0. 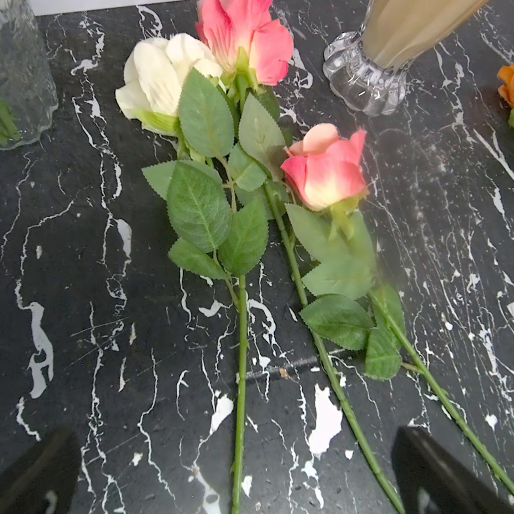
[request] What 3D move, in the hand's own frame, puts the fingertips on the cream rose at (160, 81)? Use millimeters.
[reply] left: 55 mm, up: 85 mm, forward: 198 mm
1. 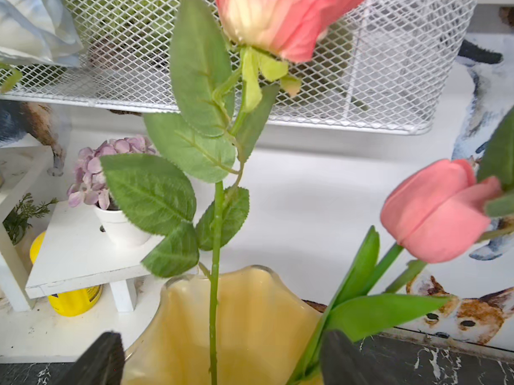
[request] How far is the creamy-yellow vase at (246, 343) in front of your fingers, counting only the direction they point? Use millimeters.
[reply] approximately 95 mm
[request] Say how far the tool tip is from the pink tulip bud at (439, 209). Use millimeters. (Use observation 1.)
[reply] approximately 106 mm
